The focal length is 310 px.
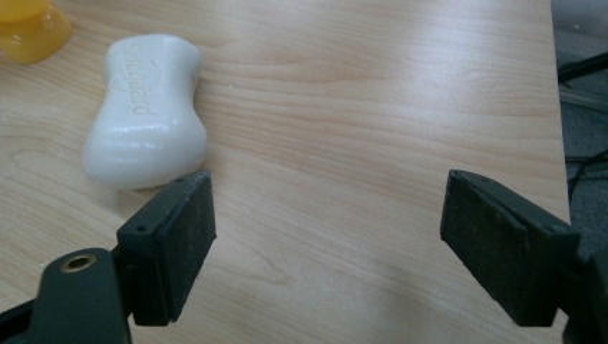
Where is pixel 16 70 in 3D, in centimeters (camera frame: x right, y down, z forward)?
(-17.9, -6.3, 19.4)

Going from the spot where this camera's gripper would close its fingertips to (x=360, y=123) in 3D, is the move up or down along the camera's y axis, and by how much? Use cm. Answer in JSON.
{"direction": "up", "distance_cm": 3.1}

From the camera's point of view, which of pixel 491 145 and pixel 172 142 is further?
pixel 491 145

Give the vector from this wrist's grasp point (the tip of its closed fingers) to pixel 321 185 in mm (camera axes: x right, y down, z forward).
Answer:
(0, 0, 29)

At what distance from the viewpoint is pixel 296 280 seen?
11.7cm

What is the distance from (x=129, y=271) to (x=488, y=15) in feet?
0.88

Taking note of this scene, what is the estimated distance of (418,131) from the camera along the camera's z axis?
0.524ft

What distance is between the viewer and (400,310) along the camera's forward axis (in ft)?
0.36

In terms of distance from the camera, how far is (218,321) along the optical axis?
109mm

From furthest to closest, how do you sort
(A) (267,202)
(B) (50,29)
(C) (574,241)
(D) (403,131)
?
1. (B) (50,29)
2. (D) (403,131)
3. (A) (267,202)
4. (C) (574,241)

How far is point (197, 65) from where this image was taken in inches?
6.50

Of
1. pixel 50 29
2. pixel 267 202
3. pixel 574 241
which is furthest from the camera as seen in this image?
pixel 50 29

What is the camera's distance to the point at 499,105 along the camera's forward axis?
170mm

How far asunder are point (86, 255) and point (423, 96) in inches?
6.62

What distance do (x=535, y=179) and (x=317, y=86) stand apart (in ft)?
0.39

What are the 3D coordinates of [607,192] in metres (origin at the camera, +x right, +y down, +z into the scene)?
(0.923, 0.064, 0.942)

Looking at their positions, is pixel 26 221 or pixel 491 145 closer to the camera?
pixel 26 221

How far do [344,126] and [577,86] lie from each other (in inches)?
60.31

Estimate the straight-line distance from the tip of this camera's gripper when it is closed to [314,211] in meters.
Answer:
0.02

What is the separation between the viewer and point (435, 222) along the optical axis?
130mm

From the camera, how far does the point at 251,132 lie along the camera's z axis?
0.16 m

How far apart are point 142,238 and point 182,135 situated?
74mm

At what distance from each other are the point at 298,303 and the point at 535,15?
257 millimetres

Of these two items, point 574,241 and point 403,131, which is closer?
point 574,241

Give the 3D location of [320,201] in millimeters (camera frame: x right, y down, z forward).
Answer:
(7, 13, 136)

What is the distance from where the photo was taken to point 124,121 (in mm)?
124

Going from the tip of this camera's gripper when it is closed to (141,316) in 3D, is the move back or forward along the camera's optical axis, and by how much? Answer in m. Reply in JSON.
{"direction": "back", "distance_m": 0.047}
